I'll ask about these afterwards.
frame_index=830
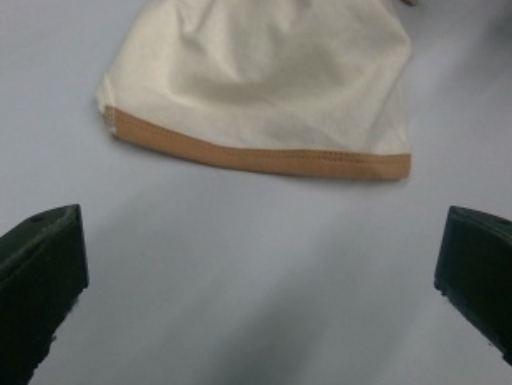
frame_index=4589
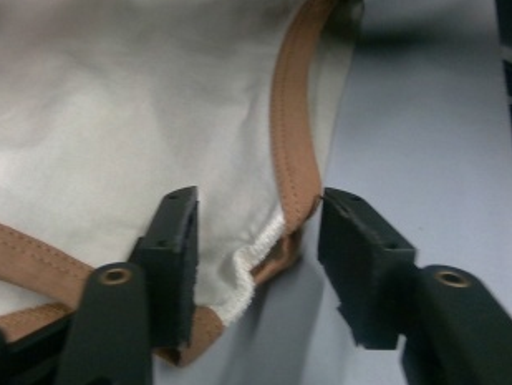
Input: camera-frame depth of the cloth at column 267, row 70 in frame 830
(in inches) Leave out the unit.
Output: 6.6
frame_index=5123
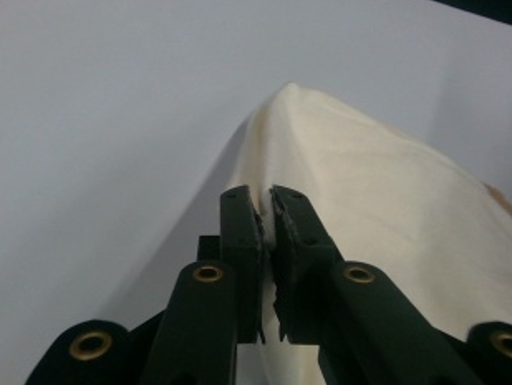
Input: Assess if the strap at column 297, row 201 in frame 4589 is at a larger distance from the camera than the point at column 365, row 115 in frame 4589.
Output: No
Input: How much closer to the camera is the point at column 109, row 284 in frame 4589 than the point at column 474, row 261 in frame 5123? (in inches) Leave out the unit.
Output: 4.6
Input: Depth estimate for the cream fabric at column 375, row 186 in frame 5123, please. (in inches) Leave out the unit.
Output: 7.4
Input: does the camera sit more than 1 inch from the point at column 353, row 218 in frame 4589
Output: Yes
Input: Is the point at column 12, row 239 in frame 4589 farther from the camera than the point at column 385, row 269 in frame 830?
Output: No
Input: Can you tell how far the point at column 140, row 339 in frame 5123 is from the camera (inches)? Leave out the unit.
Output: 2.4
